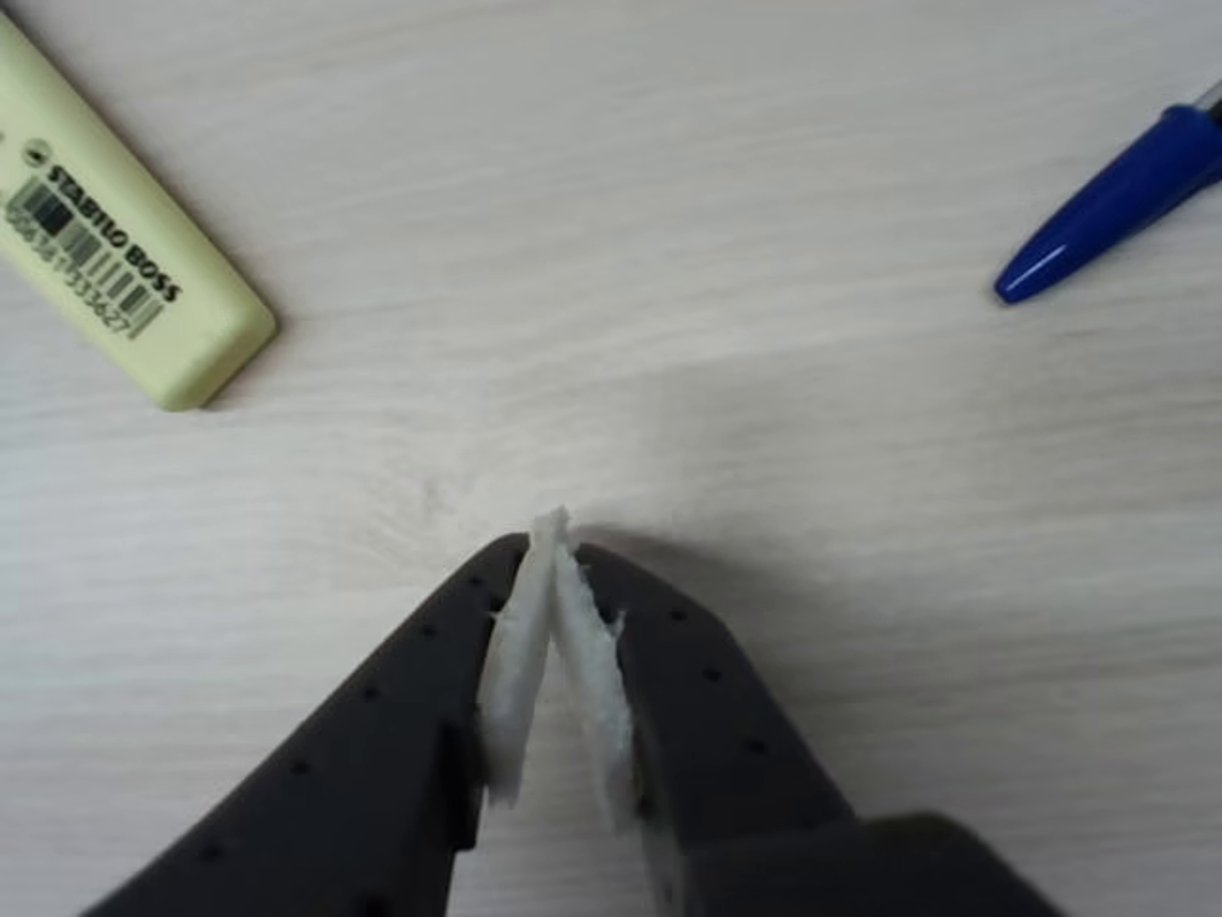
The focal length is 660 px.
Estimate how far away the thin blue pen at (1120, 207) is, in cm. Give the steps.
Real size ≈ 1.2 cm
Opposite edges: (1098, 172), (1137, 233)
Size in the image = sqrt((1137 - 1098)^2 + (233 - 172)^2) = 72 px
Depth = focal length * real size / size in the image = 660 * 1.2 / 72 = 11.0 cm
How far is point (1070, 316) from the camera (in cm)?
12.0
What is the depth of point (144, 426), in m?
0.144
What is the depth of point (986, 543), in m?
0.123
